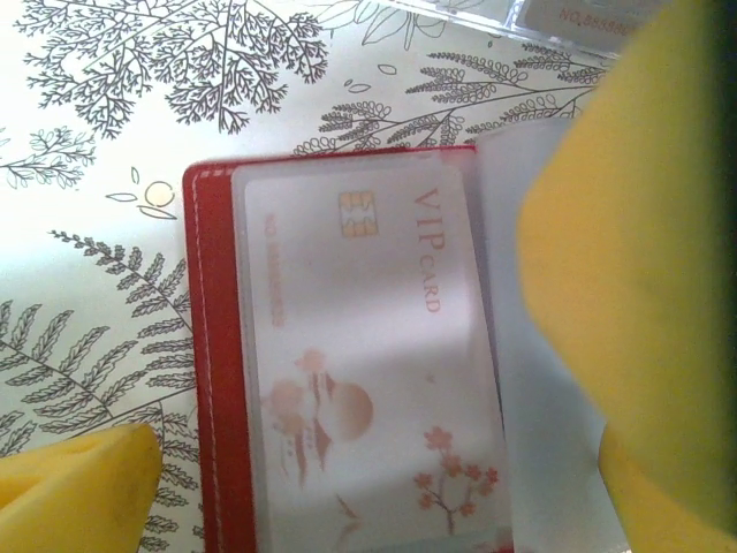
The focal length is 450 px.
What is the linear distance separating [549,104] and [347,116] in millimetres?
59

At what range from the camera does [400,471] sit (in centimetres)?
10.0

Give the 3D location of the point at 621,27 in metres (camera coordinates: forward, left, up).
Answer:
(0.132, -0.074, 0.074)

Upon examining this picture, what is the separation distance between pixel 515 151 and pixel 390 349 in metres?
0.055

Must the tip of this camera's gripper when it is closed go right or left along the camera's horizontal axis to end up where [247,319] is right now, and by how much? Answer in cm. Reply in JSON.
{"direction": "left", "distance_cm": 3.1}

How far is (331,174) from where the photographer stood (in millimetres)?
116

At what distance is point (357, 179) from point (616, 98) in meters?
0.087

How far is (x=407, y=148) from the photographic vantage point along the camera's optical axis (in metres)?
0.124

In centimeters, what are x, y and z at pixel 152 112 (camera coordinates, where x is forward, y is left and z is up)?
(12.2, 6.0, 4.5)

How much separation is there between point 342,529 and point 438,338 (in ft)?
0.156

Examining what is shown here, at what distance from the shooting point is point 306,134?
12.3cm

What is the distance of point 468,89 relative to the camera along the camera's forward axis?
0.422ft

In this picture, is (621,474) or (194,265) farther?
(194,265)

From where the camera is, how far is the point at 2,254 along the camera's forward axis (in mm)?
112

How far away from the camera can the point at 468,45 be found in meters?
0.131

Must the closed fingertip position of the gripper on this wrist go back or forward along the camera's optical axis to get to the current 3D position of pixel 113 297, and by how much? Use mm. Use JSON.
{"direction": "forward", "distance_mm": 18}

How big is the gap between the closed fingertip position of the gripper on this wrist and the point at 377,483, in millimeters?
13

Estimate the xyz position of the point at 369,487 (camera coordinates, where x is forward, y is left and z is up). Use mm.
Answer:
(99, 1, -47)

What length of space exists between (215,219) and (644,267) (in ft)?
0.324

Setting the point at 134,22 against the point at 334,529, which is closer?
the point at 334,529

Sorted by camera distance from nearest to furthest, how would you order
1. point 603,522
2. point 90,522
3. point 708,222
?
point 708,222
point 90,522
point 603,522

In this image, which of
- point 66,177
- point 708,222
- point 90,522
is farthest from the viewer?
point 66,177

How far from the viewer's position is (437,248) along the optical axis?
0.110 meters

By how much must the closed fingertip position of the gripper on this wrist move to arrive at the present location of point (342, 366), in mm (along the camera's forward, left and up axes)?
(9, 9, 14)

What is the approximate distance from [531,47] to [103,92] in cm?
12.3

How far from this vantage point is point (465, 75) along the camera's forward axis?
0.424 feet

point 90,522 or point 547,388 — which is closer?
point 90,522
